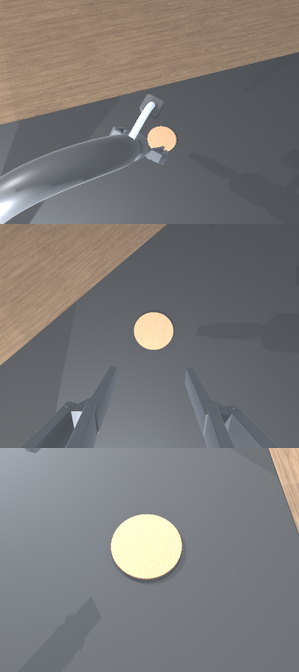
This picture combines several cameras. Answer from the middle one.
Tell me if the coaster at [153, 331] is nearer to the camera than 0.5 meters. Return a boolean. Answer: true
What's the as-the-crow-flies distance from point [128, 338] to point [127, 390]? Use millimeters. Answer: roughly 108 millimeters
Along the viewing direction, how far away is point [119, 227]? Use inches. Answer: roughly 62.6 inches
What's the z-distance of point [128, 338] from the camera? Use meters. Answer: roughly 0.333 meters
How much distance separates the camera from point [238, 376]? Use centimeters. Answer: roughly 30.4 centimeters
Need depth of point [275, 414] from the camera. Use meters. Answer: roughly 0.282 meters
